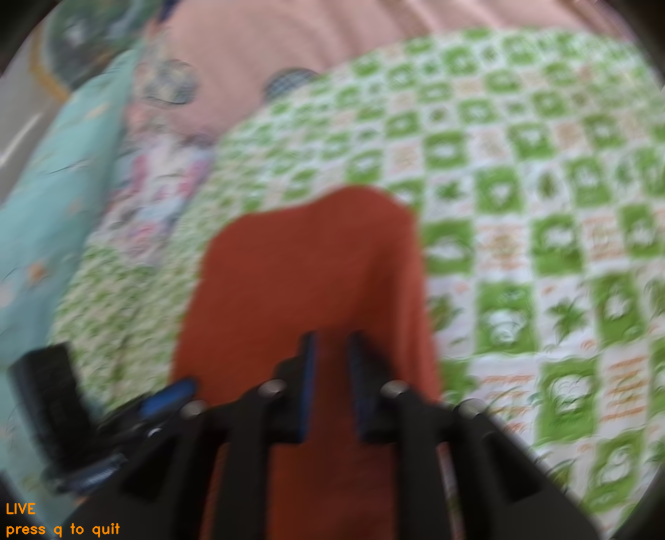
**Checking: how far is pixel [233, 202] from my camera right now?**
13.7 inches.

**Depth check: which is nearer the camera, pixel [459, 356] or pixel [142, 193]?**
Pixel [459, 356].

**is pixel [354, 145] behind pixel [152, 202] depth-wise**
Nope.

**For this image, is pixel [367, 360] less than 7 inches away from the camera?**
Yep.

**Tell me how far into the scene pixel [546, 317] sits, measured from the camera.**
4.1 inches.

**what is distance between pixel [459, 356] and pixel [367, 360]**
2.4 inches.

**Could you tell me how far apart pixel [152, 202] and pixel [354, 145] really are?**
18.7 inches.

